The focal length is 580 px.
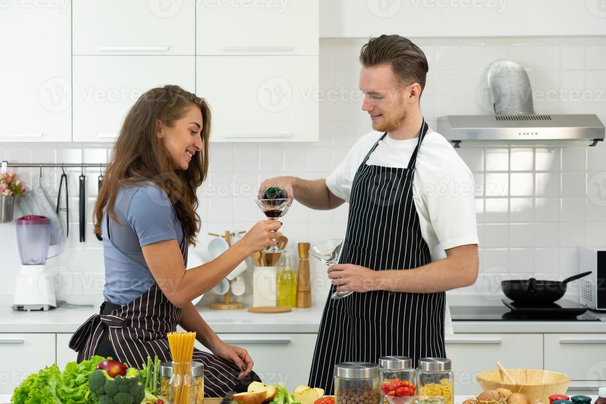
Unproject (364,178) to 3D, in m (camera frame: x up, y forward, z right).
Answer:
(0.08, 2.04, 0.21)

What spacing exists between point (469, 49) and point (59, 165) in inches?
94.6

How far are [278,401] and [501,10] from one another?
8.68 feet

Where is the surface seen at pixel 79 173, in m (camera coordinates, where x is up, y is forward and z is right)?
(0.16, 3.32, -1.27)

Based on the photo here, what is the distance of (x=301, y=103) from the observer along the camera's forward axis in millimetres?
2926

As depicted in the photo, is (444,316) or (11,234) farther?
(11,234)

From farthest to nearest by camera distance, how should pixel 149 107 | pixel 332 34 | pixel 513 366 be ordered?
pixel 332 34 → pixel 513 366 → pixel 149 107

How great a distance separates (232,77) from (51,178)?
4.09 feet

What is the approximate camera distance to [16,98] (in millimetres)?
2914

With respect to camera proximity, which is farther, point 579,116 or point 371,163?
point 579,116

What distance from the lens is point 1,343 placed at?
271cm

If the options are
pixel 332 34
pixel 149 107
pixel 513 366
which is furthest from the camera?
pixel 332 34

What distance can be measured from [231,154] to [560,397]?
2273 mm

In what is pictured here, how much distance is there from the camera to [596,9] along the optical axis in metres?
3.21

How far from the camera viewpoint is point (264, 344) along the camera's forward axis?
2.75 metres

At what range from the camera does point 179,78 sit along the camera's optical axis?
2912 millimetres

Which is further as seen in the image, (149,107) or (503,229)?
(503,229)

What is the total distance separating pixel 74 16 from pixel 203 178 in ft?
4.67

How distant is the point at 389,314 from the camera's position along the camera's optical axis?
75.0 inches

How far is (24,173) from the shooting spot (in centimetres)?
330

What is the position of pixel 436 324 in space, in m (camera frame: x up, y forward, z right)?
(-0.41, 1.94, 0.44)

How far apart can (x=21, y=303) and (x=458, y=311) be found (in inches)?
88.3

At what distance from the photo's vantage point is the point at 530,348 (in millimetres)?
2723
